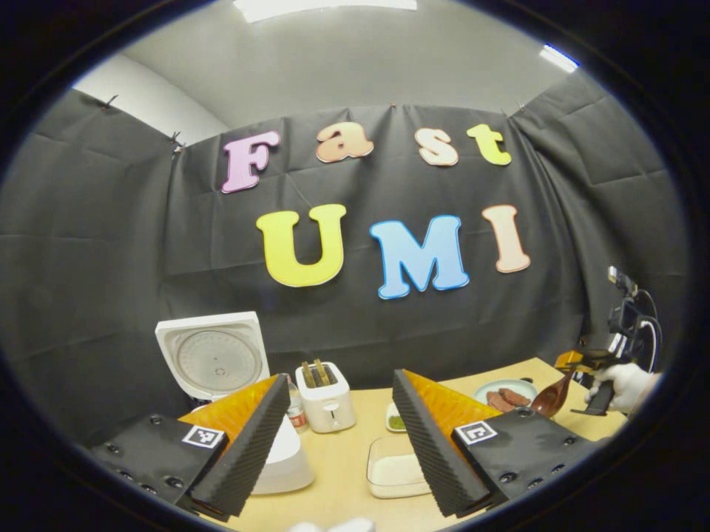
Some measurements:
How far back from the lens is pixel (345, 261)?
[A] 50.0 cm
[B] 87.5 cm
B

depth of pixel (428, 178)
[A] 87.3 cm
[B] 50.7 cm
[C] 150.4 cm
A

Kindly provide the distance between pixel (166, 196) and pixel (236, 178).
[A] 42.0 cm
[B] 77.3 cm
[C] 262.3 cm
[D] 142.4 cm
A

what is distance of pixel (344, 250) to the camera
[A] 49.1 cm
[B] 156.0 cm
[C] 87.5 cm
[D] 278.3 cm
C

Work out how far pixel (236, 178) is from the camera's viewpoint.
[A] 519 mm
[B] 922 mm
B

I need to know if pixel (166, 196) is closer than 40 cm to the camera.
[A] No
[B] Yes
A

